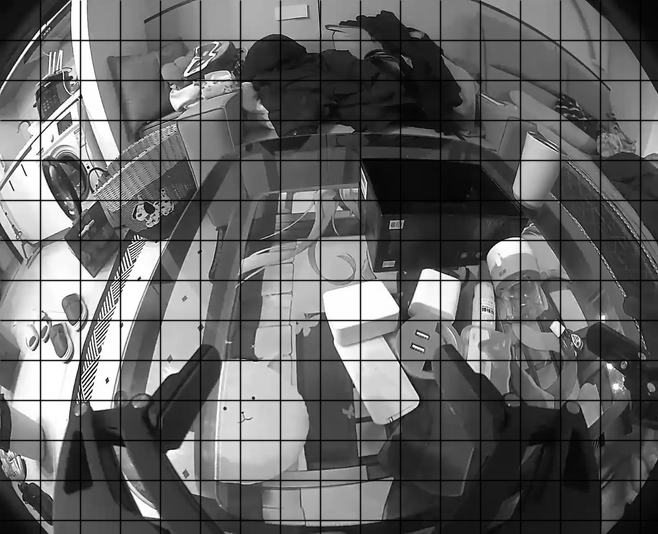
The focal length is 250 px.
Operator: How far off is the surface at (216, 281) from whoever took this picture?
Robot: about 10.3 inches
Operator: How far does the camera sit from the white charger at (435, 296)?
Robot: about 8.1 inches
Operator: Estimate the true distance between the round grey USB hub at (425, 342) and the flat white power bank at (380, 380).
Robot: about 1.8 inches
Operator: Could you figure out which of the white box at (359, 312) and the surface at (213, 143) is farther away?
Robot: the surface at (213, 143)
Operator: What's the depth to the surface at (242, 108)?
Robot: about 30.5 inches
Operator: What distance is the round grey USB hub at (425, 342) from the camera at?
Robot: about 7.4 inches
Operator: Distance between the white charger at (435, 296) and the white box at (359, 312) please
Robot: about 2.8 inches
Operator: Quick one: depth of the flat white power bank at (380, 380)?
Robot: about 7.2 inches
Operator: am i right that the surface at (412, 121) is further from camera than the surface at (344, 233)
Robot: yes
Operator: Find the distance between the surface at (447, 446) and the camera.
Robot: about 5.7 inches
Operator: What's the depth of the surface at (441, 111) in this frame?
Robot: about 27.7 inches
